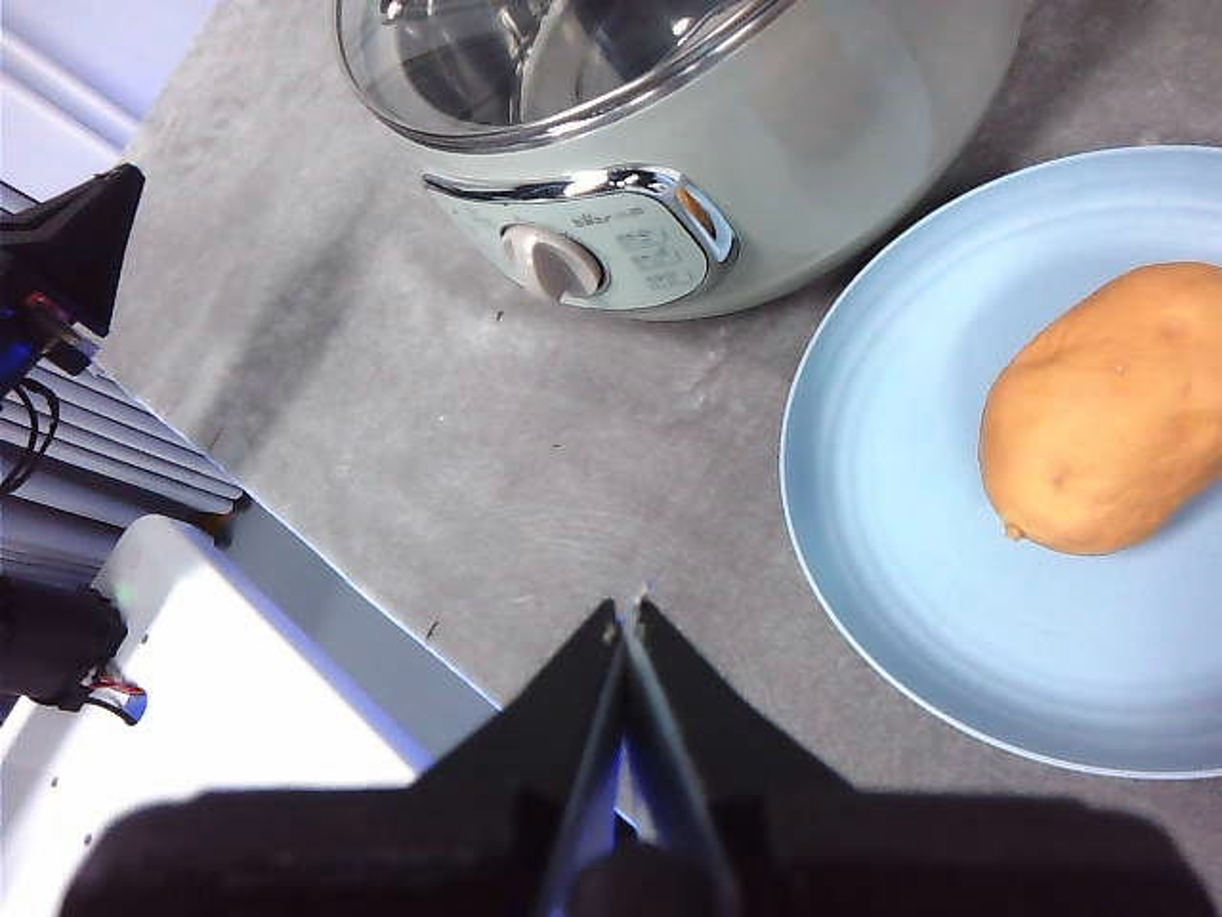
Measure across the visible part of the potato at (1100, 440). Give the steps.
True span: about 7.6 cm
Edges: (1100, 289), (1100, 553)
Span in the image = 553 - 289 = 264 px
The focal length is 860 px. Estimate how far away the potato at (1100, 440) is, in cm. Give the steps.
Depth = focal length * true span / span in the image = 860 * 7.6 / 264 = 24.8 cm
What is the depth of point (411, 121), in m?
0.31
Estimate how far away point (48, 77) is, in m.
1.12
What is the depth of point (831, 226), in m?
0.31
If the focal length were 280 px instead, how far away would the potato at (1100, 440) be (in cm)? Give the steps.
Depth = focal length * true span / span in the image = 280 * 7.6 / 264 = 8.1 cm
